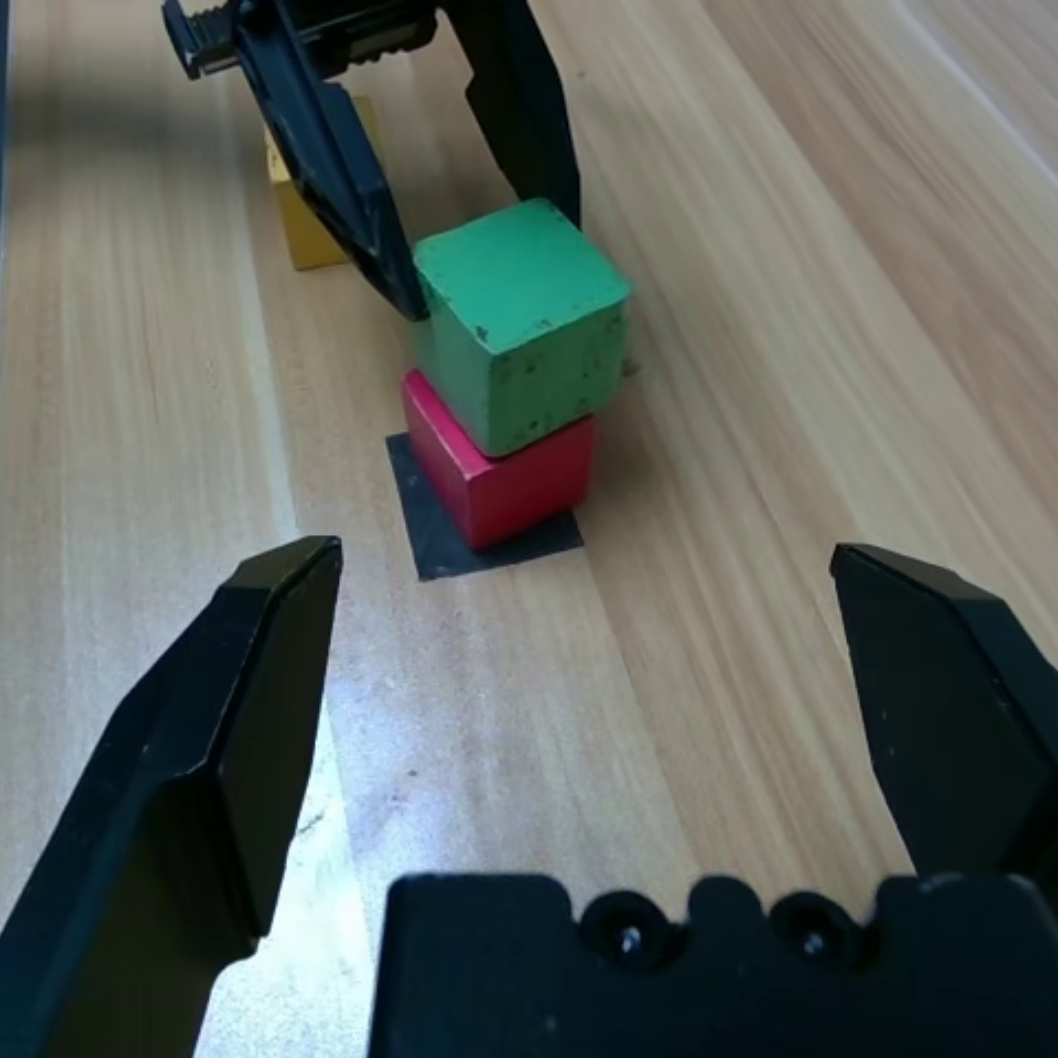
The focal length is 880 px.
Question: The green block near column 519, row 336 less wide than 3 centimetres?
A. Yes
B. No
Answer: B.

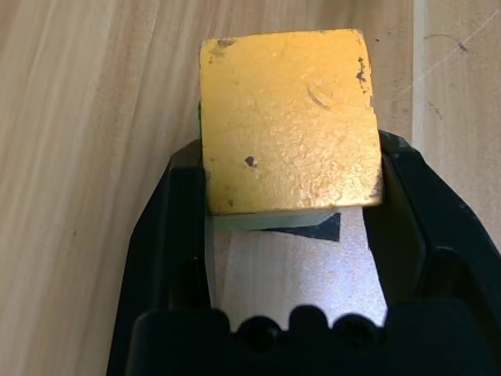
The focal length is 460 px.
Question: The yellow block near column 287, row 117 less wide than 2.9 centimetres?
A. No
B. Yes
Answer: A.

